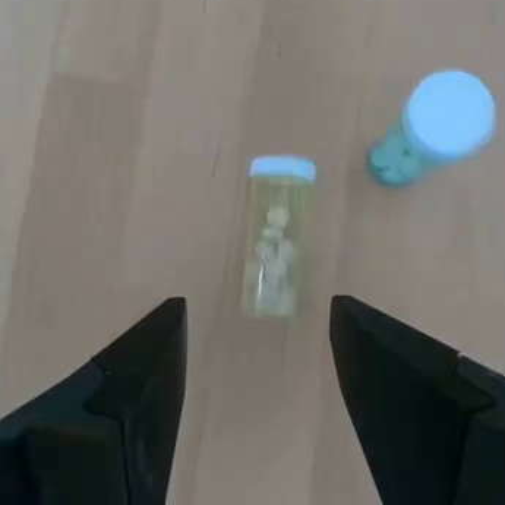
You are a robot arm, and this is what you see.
- How much further along its pointing direction must the tool tip go to reach the level of the green bottle near (x=431, y=129)?
- About 52mm along the axis.
- Does reaching the green bottle near (x=431, y=129) mean moving the hand left or right?
- I'd say right.
- How far forward must the end effector still travel before its fingertips come level with the yellow bottle near (x=275, y=253)?
- 94mm along the approach axis.
- up or down in the picture so the gripper points at the green bottle near (x=431, y=129)
- Camera frame says up.
- Align with the yellow bottle near (x=275, y=253): left or right?
- Pretty sure it's right.
